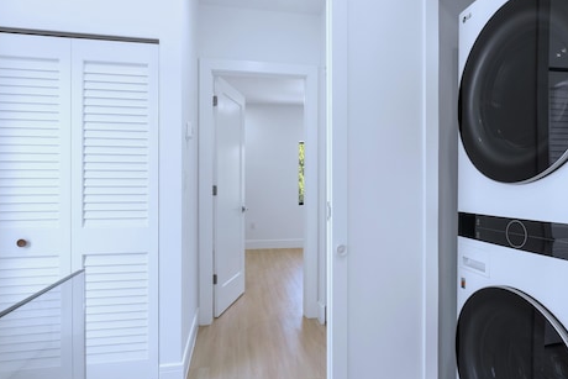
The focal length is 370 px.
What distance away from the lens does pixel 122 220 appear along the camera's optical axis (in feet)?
6.98

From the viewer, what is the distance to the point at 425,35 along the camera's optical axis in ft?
4.68

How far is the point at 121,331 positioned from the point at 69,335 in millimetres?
950

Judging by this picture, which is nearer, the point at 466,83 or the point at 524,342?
the point at 524,342

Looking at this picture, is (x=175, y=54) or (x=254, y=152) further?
(x=254, y=152)

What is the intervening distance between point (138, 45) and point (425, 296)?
6.47 feet

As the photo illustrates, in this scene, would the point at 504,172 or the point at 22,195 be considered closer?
the point at 504,172

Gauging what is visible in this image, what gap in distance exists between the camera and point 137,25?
7.06ft

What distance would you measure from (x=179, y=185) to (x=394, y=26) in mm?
1395

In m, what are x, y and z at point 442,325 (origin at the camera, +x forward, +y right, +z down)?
(1.47, 0.68, 0.58)

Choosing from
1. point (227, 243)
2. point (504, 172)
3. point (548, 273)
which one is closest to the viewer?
point (548, 273)

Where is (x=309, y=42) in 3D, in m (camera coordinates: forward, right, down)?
(3.22, 0.23, -1.25)

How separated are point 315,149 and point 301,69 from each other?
0.68m

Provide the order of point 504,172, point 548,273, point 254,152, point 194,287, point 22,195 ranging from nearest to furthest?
1. point 548,273
2. point 504,172
3. point 22,195
4. point 194,287
5. point 254,152

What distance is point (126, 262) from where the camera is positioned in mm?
2114

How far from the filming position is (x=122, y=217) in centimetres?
213

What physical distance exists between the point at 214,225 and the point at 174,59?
1.48 m

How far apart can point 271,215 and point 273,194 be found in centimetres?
40

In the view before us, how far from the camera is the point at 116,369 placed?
206cm

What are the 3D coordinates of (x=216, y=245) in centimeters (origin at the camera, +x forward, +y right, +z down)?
(326, -58, 50)

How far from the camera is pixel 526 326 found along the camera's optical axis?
3.13ft

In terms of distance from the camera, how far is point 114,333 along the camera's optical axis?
81.6 inches

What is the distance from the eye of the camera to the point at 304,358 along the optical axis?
2.43 m
